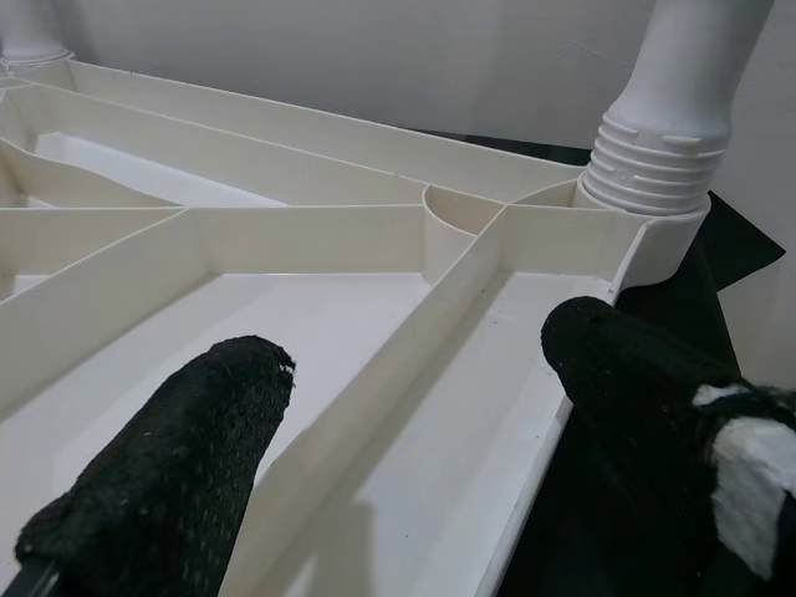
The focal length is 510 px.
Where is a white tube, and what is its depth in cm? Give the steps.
Location: (664, 133)
Endpoints: (630, 81), (730, 119)
Size in the image = √((730 − 630)² + (119 − 81)²) = 107 px
True size ≈ 4.3 cm
Depth = focal length × true size ÷ size in the image = 510 × 4.3 ÷ 107 = 20.5 cm
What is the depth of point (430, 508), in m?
0.137
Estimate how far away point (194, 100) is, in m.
0.350
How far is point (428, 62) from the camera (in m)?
0.406
